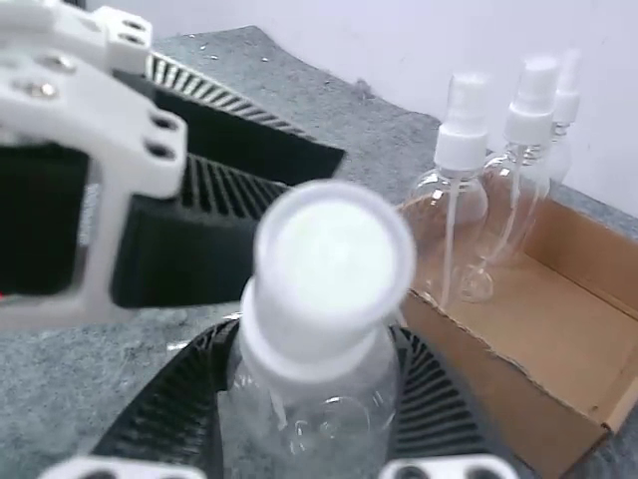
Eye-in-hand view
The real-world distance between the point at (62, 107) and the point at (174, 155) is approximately 0.02 meters.
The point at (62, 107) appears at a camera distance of 0.07 meters.
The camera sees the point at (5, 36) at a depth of 0.08 meters.
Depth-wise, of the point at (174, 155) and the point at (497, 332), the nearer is the point at (174, 155).
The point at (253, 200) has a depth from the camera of 0.10 meters.
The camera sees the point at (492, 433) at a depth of 0.08 meters.
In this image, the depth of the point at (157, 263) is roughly 0.09 meters.
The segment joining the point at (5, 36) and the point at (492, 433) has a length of 0.12 meters.
